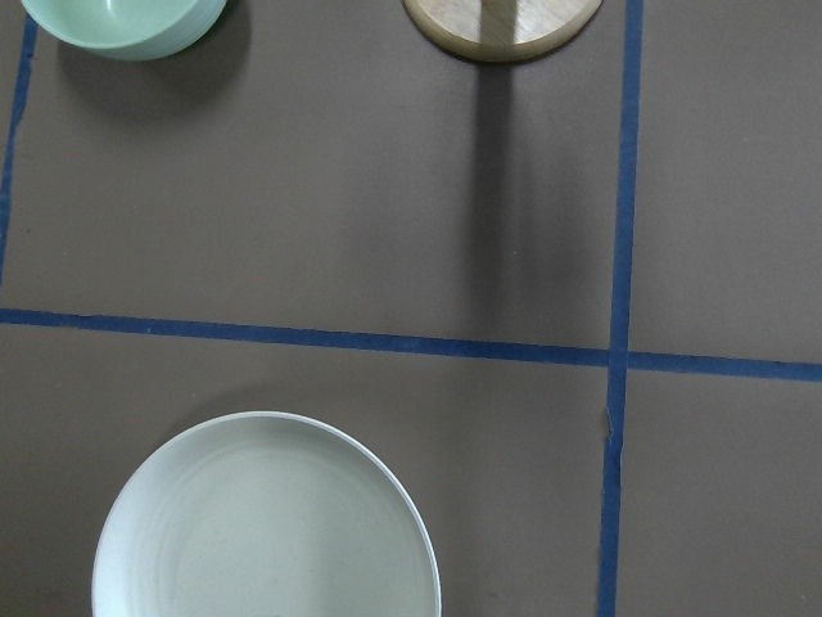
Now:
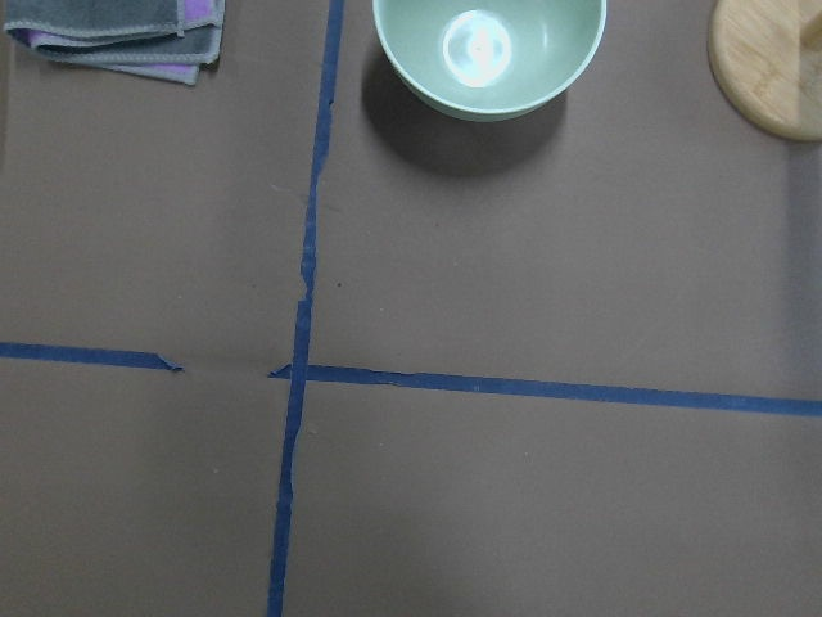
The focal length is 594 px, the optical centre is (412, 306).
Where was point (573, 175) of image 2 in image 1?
[251, 113]
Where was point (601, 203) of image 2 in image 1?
[277, 140]
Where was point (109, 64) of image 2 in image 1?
out of view
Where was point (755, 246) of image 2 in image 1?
[436, 178]
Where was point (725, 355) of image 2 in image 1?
[396, 297]
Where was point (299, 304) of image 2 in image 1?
out of view
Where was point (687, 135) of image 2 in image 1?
[369, 64]
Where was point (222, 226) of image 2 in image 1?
out of view
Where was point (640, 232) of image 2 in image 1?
[314, 168]
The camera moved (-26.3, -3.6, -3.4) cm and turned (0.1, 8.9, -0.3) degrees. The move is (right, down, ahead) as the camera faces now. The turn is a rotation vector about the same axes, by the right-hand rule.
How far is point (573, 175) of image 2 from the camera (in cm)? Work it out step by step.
Same point in image 1: (251, 113)
Lens distortion: small
With the camera's turn undone = (251, 113) rotated by (-0.1, -8.9, 0.3) degrees = (148, 102)
Disparity in x = 148 - 573 = -425 px
Pixels from centre = 148 - 412 = -264 px
Depth = (focal length * move right - pixels from centre * move ahead) / disparity = (594 * (-26.3) - (-264) * (-3.4)) / (-425) = (-15622.2 - 897.6) / (-425) = -16519.8 / (-425) = 38.9 cm
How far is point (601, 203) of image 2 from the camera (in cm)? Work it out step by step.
Same point in image 1: (277, 140)
Lens distortion: small
With the camera's turn undone = (277, 140) rotated by (-0.1, -8.9, 0.3) degrees = (177, 132)
Disparity in x = 177 - 601 = -424 px
Pixels from centre = 177 - 412 = -235 px
Depth = (focal length * move right - pixels from centre * move ahead) / disparity = (594 * (-26.3) - (-235) * (-3.4)) / (-424) = (-15622.2 - 799) / (-424) = -16421.2 / (-424) = 38.7 cm
